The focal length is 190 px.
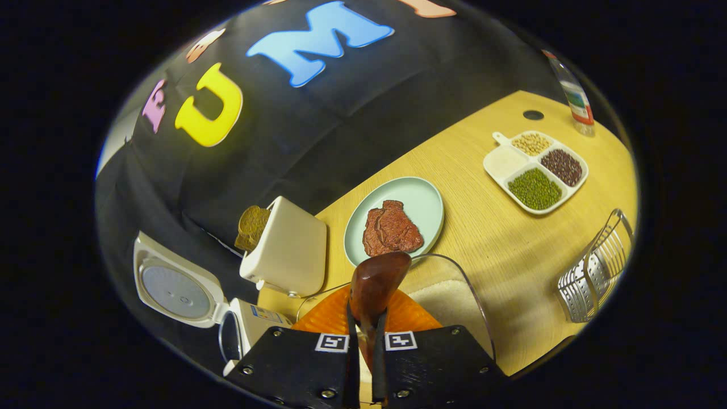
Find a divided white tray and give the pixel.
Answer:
[537, 170]

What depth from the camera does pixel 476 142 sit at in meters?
0.300

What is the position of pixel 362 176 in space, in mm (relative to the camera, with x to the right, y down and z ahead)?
(-6, -103, 522)

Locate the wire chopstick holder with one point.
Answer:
(596, 267)

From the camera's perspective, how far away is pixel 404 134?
435 mm

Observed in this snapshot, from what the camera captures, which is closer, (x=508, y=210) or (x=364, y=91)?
(x=508, y=210)

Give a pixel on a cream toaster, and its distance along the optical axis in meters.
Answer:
(289, 250), 0.324 meters

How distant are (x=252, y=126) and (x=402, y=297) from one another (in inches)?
22.10

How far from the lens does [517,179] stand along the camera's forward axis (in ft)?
0.648

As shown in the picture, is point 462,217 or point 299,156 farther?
point 299,156

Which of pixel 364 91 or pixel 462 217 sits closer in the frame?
pixel 462 217

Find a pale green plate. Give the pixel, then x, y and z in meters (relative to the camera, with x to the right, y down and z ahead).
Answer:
[423,196], at (0.104, -0.023, 0.308)

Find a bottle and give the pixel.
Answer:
(576, 96)

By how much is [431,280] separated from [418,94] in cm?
45.8

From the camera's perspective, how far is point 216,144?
40.9cm

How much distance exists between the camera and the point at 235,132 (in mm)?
402

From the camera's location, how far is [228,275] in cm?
71.1

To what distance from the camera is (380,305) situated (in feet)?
0.286

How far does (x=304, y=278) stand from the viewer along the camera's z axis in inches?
12.63

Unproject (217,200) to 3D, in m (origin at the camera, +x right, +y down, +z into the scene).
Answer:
(-0.587, -0.032, 0.558)

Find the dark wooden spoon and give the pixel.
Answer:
(377, 284)

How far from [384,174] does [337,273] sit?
0.964 ft

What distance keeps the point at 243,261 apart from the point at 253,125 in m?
0.407
